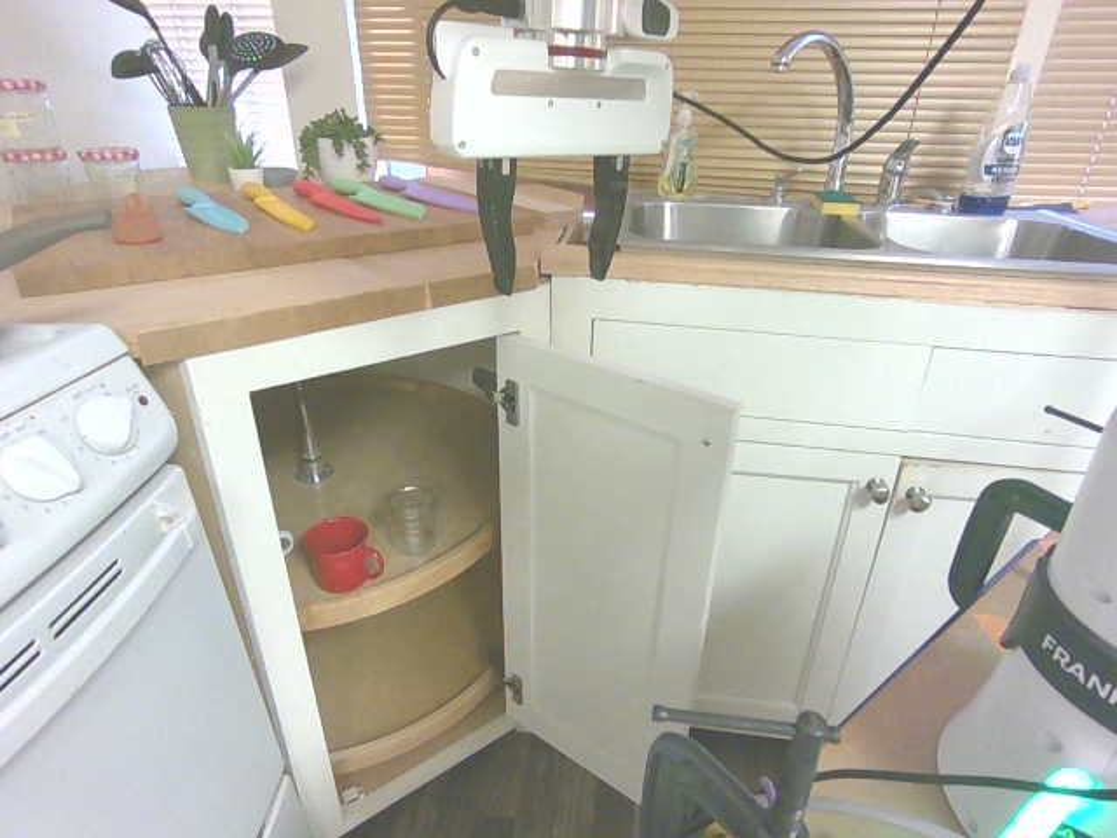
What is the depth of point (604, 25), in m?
0.444
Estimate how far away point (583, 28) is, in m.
0.439
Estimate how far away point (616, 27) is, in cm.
45.3
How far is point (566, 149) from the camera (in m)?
0.492
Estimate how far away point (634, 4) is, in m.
0.459
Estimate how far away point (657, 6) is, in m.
0.476
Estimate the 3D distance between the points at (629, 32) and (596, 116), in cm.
5.8
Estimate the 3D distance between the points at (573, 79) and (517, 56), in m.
0.051
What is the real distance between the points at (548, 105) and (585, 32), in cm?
5.1
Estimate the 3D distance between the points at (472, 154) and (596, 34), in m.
0.112
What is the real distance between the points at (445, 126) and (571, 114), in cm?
9.8
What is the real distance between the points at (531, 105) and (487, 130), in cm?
3.8
